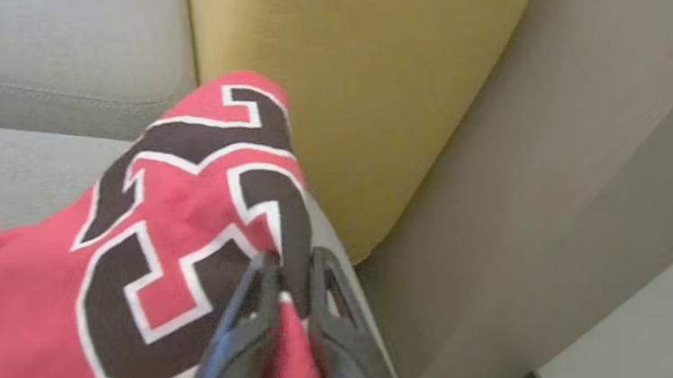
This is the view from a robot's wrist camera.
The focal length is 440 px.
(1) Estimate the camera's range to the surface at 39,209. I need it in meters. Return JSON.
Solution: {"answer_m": 0.280}
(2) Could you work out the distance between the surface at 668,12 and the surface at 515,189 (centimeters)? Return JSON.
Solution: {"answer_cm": 19.4}
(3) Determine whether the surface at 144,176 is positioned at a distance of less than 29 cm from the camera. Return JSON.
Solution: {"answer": true}
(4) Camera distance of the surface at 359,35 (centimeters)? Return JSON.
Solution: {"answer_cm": 44.9}
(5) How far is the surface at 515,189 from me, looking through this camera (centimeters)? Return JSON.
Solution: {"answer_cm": 49.2}
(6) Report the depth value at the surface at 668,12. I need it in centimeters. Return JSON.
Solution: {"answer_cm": 37.3}
